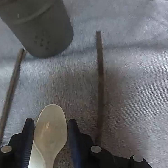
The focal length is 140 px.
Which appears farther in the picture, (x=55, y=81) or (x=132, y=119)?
(x=55, y=81)

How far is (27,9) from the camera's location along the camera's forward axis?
11.4cm

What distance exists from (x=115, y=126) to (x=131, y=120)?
0.017 m

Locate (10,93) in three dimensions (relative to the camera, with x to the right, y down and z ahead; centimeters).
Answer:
(-9.5, 1.2, 16.5)

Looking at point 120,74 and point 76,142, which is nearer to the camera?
point 76,142

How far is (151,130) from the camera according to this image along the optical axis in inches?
4.97

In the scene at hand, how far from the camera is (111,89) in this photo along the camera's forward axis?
0.150m

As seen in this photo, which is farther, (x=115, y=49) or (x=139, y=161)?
(x=115, y=49)

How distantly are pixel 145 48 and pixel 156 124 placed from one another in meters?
0.092

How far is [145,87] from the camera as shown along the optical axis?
0.478ft

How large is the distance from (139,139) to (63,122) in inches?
3.07

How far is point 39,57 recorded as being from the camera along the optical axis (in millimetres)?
179

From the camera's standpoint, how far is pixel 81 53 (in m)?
0.176

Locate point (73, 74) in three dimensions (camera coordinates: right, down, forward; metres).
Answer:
(-0.012, -0.011, 0.165)

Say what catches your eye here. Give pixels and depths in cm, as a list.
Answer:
- chopsticks (10, 93): 16.5 cm

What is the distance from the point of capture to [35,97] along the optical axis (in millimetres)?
158

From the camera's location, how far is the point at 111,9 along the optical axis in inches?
8.11

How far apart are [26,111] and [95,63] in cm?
10.0
